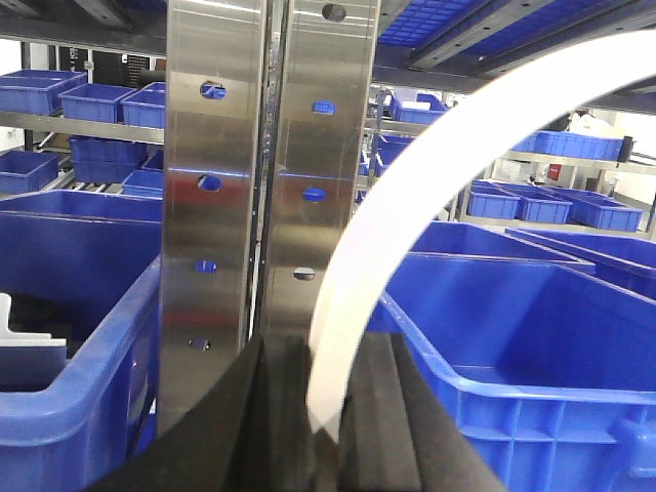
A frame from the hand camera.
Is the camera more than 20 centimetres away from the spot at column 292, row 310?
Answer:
Yes
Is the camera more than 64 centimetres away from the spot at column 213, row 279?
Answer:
No
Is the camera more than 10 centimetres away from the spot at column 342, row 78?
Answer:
Yes
